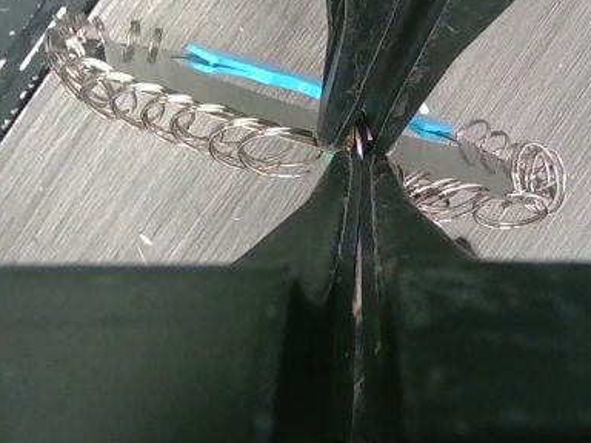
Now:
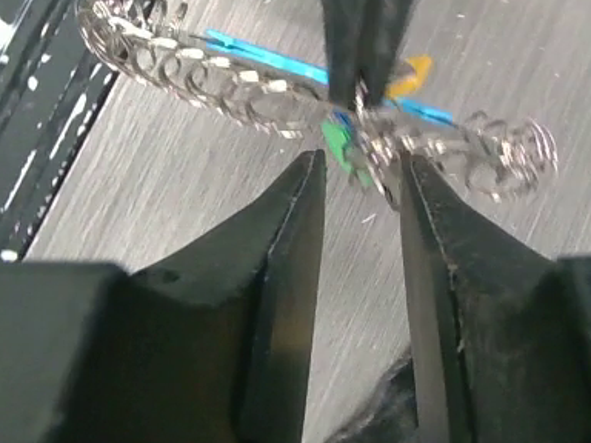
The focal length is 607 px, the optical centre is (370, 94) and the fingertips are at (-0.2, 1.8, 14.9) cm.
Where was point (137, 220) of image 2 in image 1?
[107, 147]
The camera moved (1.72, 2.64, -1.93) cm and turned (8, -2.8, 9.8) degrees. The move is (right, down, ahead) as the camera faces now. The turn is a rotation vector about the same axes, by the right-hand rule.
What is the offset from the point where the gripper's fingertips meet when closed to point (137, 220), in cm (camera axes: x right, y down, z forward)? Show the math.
Same point in image 1: (107, 147)
Lens distortion: small
With the camera's turn undone = (107, 147) rotated by (-8, 2.8, -9.8) degrees = (155, 274)
Shift in y = 274 − 220 = 54 px
Pixels from centre = 274 − 94 = 180 px
Depth = (focal length × move down − pixels from centre × move ahead) / shift = (607 × 2.64 − 180 × (-1.93)) / 54 = (1602.48 − (-347.4)) / 54 = 1949.88 / 54 = 36.1 cm
Right of the camera = (x − centre x) × depth / focal length = (137 − 370) × 36.1 / 607 = -13.9 cm
Down from the camera = (y − centre y) × depth / focal length = (220 − 94) × 36.1 / 607 = 7.5 cm
Offset = (right, down, depth) − fingertips = (-13.9, 7.5, 36.1) − (-0.2, 1.8, 14.9) = (-13.7, 5.7, 21.2) cm
Between the fingers? no
